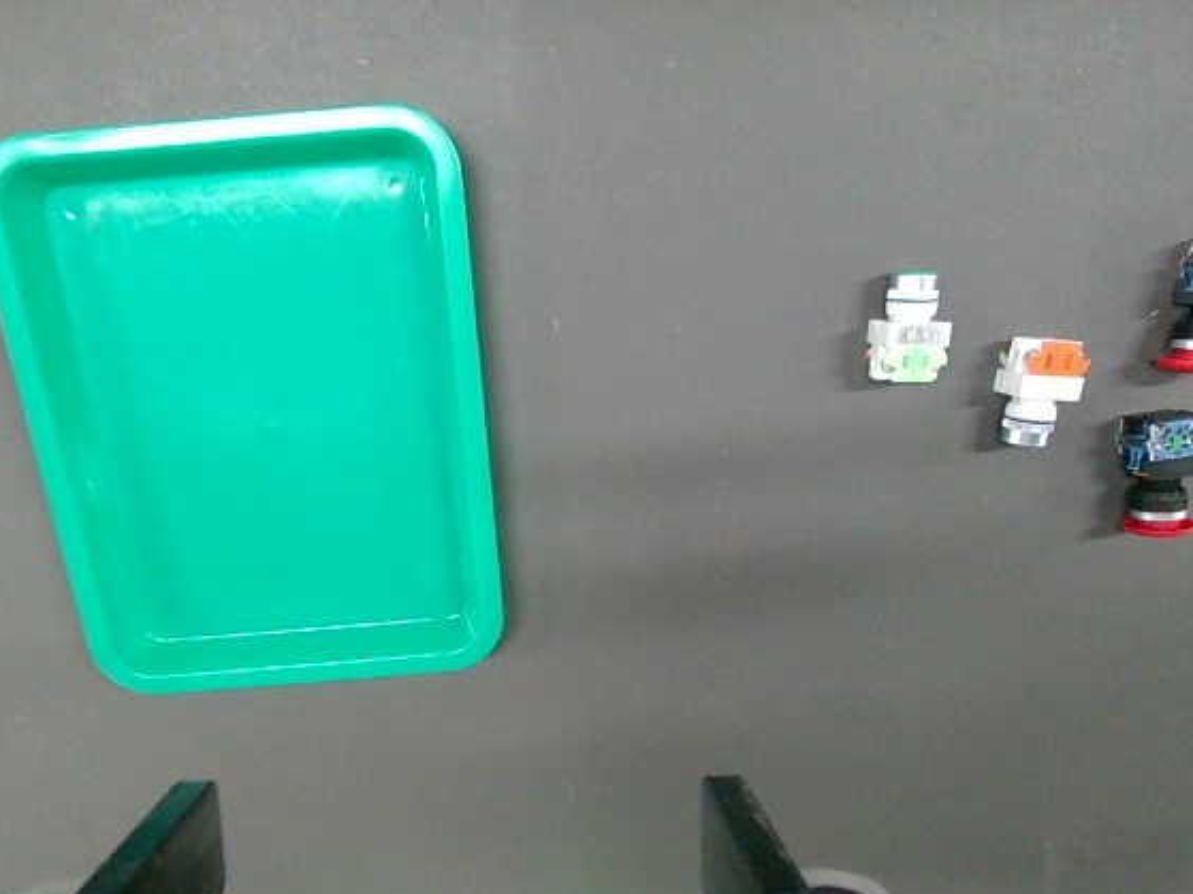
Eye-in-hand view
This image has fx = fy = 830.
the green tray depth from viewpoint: 503 millimetres
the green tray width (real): 265 millimetres
